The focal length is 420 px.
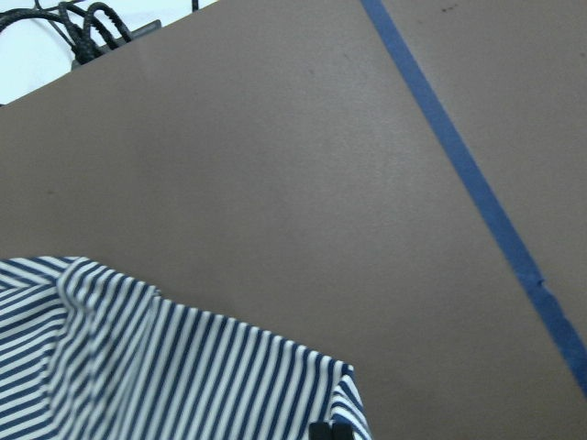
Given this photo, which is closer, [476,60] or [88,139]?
[476,60]

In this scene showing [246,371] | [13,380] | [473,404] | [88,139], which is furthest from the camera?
[88,139]

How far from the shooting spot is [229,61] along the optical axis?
25.2 cm

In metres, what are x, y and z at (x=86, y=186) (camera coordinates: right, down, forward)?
(-0.121, -0.019, 0.247)

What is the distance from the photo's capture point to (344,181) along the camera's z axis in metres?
0.215

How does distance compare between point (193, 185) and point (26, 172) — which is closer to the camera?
point (193, 185)

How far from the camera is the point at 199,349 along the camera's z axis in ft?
0.664

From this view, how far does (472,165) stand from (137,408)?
195 mm

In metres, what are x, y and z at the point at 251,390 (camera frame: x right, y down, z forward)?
(-0.019, 0.078, 0.192)

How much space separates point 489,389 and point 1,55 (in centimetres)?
53.7

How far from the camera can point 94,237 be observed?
0.773 ft

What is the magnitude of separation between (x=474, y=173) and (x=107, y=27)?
31.3 centimetres

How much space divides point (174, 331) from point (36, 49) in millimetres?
391

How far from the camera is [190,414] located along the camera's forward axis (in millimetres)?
193

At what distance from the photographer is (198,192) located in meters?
0.230

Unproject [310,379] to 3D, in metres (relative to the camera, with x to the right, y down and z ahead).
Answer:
(0.007, 0.072, 0.189)

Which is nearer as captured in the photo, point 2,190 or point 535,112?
point 535,112

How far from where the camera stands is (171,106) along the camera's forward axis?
25.1 cm

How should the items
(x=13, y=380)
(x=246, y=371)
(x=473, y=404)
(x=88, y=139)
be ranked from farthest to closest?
(x=88, y=139) → (x=13, y=380) → (x=246, y=371) → (x=473, y=404)

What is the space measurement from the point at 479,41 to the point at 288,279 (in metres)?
0.159

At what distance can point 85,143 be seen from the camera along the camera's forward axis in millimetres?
256

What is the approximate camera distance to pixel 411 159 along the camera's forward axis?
0.693ft

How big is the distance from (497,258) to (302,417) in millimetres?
111
